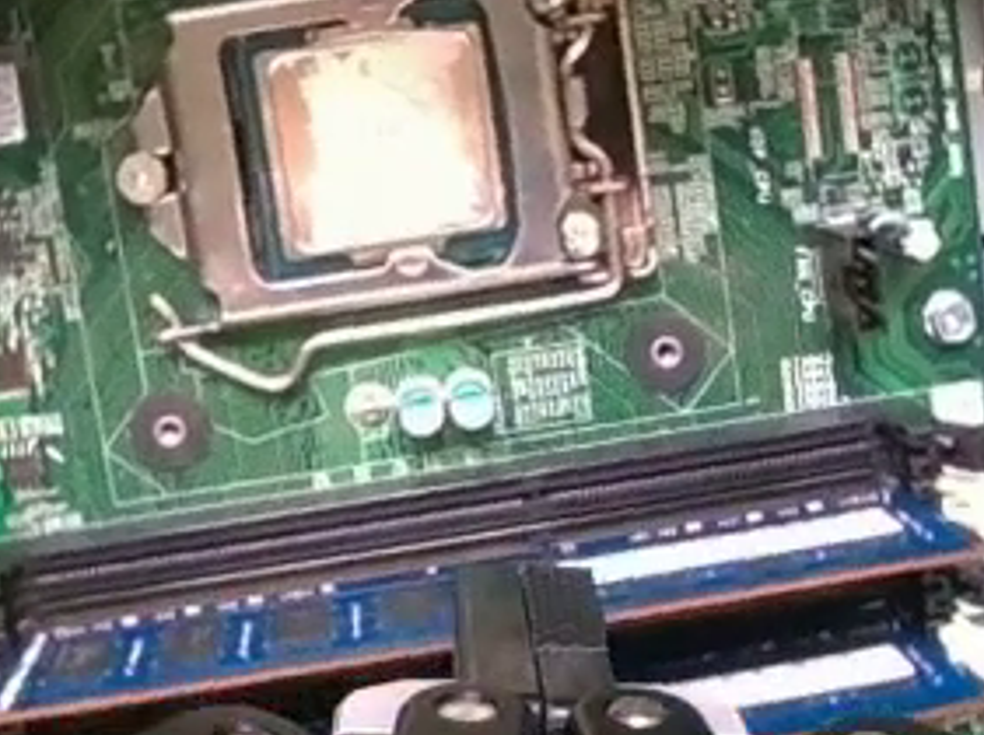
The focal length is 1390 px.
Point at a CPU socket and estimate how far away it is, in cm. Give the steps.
Pixel: (376, 159)
Opposite edges: (149, 216), (637, 124)
Span in pixels = sqrt((637 - 149)**2 + (216 - 124)**2) = 497 px
True span ~ 7.2 cm
Depth = focal length * true span / span in pixels = 1390 * 7.2 / 497 = 20.1 cm
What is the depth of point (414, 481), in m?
0.21
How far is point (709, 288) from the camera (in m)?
0.21
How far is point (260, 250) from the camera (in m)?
0.20
